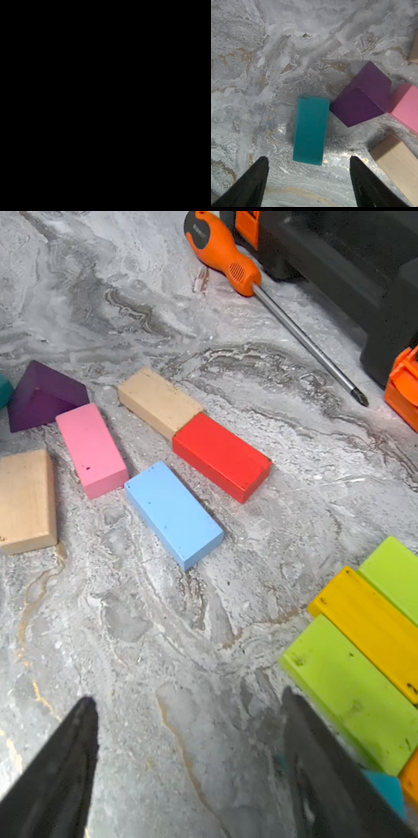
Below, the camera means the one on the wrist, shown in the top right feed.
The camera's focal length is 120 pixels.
Please find the distance between the teal brick seen at (x=309, y=129) and the gripper's fingertips. [m] A rough figure will do.

0.03 metres

Side of the purple wedge seen at (x=361, y=96) with respect to the end effector: left or right?
[A] left
[B] right

[B]

Vertical offset of the purple wedge seen at (x=361, y=96) w.r.t. gripper axis, gripper frame.
[A] up 0.05 metres
[B] down 0.05 metres

[A]

How far must the end effector move forward until its tips are level with the purple wedge seen at (x=361, y=96)?
[A] 0.04 metres
[B] 0.02 metres
[C] 0.08 metres
[D] 0.16 metres

[B]

